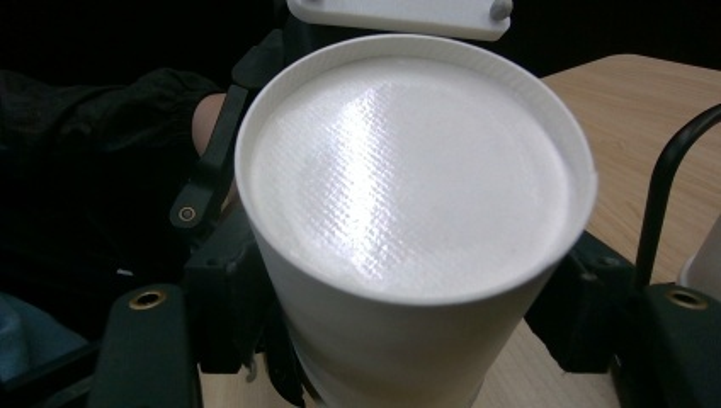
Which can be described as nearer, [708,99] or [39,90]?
[39,90]

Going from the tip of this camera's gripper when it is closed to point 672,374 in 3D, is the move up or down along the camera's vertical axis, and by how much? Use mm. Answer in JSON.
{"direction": "down", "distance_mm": 17}

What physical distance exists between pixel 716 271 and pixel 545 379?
0.097 meters

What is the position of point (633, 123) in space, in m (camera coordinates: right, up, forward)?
(0.281, 0.083, 0.376)

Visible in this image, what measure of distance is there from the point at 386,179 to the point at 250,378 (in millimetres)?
220

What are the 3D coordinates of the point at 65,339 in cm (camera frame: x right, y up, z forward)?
(-19.3, -8.9, 24.0)

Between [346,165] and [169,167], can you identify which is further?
[169,167]

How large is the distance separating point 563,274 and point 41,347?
28.2 cm

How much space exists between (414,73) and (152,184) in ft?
1.017

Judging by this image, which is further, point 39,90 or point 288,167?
point 39,90

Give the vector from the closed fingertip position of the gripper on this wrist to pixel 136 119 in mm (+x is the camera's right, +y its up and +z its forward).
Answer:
(-185, 73, 179)

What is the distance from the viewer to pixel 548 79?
1.708 ft

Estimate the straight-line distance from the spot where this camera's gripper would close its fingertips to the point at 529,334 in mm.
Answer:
161

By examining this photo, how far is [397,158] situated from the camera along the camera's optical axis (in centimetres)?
6.4

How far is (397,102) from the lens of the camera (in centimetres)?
6.9

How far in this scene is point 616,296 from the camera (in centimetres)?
6.6

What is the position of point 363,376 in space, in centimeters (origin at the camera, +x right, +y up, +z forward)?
(0.1, -3.4, 7.3)

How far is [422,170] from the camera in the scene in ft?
0.207

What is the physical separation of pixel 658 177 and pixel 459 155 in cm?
12.0

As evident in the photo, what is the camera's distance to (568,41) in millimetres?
857

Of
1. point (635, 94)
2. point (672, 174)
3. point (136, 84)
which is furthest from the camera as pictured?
point (635, 94)

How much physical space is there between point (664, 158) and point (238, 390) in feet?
0.844

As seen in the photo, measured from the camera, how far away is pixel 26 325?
0.222 metres

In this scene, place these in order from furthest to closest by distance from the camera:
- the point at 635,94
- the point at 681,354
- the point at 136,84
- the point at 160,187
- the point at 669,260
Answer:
the point at 635,94 → the point at 160,187 → the point at 136,84 → the point at 669,260 → the point at 681,354

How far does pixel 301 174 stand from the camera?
0.063 metres

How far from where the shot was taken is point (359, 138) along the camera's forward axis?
2.60 inches

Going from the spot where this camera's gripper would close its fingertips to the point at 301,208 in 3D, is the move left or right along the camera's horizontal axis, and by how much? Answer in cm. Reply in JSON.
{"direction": "left", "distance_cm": 1.8}
